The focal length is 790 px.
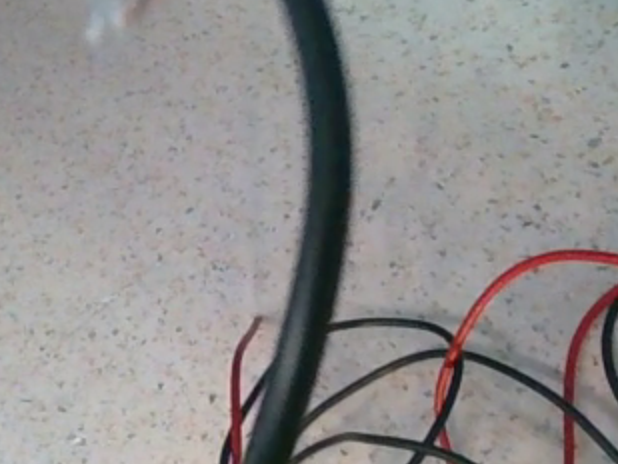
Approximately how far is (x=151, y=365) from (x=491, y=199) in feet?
0.526

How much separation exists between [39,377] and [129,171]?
0.116m

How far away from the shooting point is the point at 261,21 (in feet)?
1.359

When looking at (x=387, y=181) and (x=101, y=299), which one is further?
(x=101, y=299)

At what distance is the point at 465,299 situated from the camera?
0.297m

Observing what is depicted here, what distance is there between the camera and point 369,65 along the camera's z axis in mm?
369

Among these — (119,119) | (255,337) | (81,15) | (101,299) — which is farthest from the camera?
(81,15)

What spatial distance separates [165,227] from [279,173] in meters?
0.063

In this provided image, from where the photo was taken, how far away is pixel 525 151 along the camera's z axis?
0.315 m

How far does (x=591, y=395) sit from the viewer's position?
0.264 metres

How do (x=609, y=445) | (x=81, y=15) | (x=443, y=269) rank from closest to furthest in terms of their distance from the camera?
(x=609, y=445), (x=443, y=269), (x=81, y=15)

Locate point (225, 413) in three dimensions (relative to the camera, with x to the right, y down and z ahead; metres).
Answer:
(-0.035, 0.074, 0.317)

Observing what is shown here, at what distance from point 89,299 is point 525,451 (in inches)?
8.51

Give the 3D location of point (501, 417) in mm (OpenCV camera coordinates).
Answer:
(64, 63, 272)

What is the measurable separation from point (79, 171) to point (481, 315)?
240mm

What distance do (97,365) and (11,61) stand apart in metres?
0.252

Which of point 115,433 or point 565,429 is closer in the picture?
point 565,429

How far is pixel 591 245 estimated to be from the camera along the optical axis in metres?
0.287

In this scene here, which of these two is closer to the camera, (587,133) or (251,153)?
(587,133)

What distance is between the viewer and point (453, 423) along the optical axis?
10.93 inches

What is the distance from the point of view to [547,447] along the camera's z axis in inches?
10.30

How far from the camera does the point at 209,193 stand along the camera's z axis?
375 millimetres

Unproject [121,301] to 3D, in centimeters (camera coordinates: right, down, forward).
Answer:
(-9.0, 3.3, 36.9)
